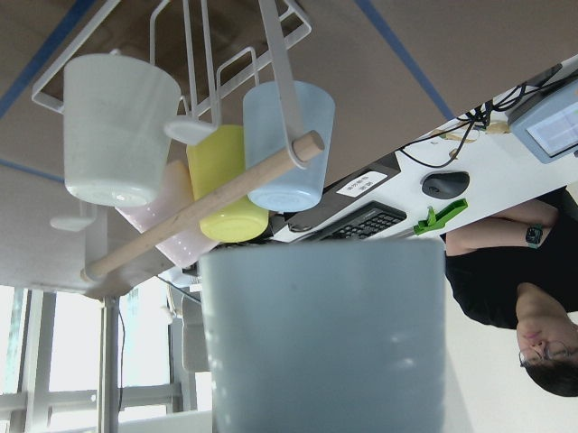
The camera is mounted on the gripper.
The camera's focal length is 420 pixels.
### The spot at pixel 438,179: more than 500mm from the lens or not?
Yes

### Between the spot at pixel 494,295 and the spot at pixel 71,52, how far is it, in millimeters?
Around 1341mm, point to point.

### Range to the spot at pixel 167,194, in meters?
Roughly 0.358m from the viewpoint.

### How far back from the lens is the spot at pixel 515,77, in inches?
About 18.9in from the camera.

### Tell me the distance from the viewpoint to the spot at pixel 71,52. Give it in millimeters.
Maybe 345mm.

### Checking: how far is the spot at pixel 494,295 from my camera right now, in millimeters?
Estimated at 1324mm.

